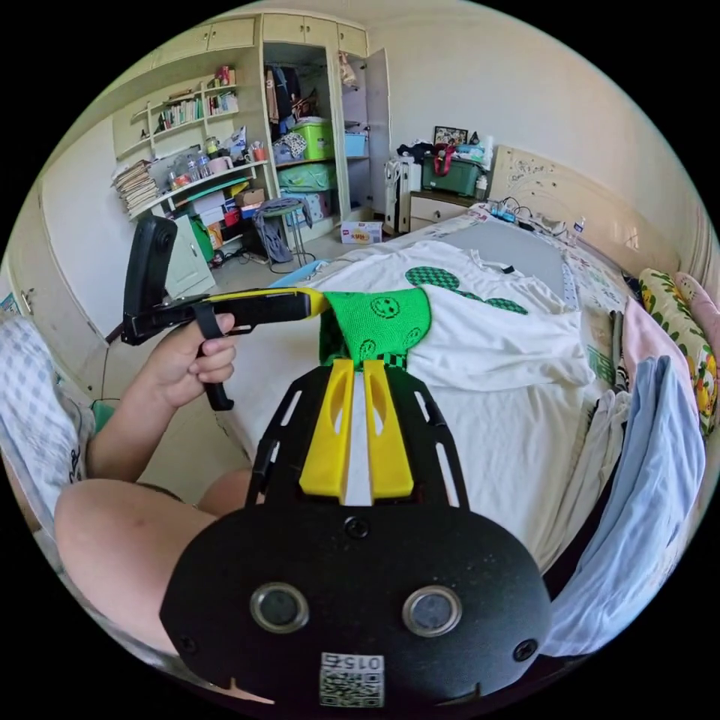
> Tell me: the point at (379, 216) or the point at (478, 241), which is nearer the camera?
The point at (478, 241).
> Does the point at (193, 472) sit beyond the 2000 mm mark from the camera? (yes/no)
No.
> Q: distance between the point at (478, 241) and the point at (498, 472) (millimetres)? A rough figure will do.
About 1006 mm.
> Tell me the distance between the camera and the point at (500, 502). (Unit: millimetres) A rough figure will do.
About 209 mm.
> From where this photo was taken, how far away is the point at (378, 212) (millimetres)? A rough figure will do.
About 2700 mm.
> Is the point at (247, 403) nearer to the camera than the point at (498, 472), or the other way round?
The point at (498, 472).
